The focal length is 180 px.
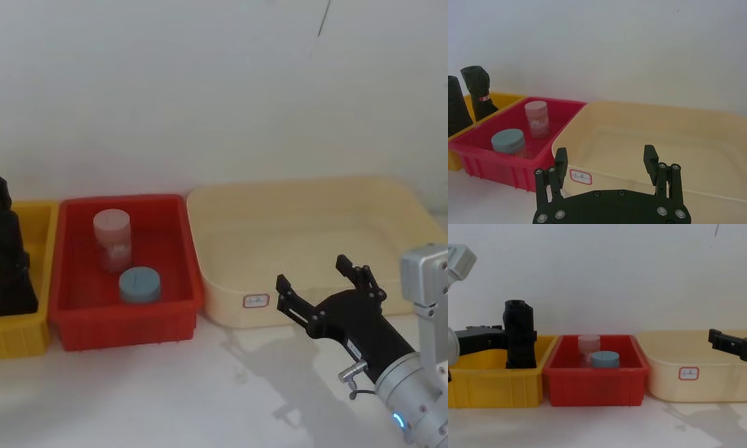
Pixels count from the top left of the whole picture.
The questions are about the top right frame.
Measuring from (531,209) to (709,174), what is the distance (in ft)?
1.04

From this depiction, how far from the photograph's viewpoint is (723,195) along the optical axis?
0.30 m

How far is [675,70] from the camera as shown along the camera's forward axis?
0.40 meters

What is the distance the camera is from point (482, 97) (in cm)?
43.7

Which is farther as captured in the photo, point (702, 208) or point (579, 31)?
point (579, 31)

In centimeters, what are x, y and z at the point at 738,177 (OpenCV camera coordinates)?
(25.5, 11.9, 32.9)

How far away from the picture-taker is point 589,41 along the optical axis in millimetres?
421

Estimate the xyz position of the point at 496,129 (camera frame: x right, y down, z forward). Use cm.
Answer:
(-22.2, 3.9, 39.7)

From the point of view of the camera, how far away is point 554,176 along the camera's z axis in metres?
0.14

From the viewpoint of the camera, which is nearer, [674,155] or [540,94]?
[674,155]

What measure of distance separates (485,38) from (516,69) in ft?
0.37

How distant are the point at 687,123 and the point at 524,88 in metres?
0.45

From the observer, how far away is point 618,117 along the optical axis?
46.5cm

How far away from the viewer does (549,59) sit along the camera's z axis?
1.535ft

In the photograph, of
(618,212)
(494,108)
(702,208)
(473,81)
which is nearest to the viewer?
(618,212)

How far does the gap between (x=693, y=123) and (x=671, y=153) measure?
0.325 ft

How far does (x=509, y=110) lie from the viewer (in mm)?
430
